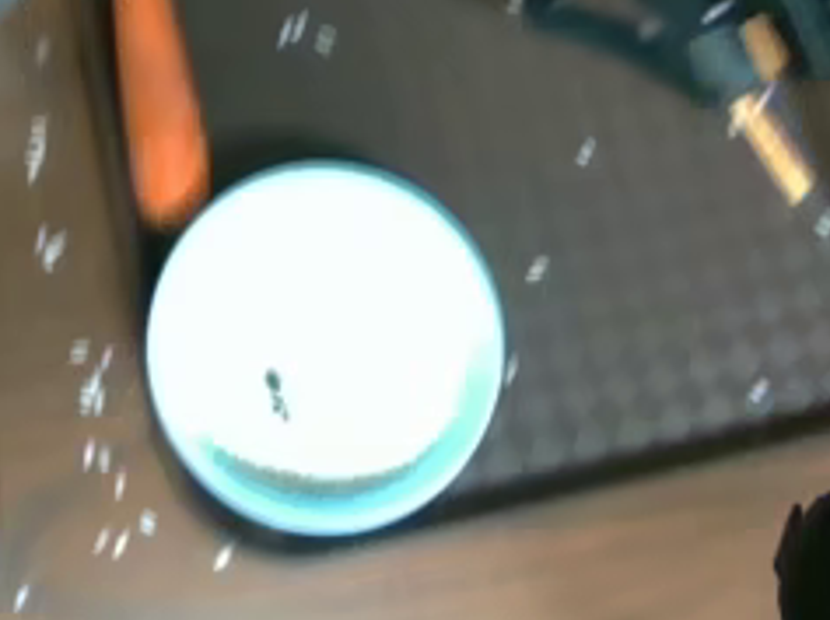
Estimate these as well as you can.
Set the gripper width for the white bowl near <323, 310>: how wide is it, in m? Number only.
0.120
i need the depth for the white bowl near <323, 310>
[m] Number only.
0.418
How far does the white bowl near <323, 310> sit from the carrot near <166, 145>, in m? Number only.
0.083
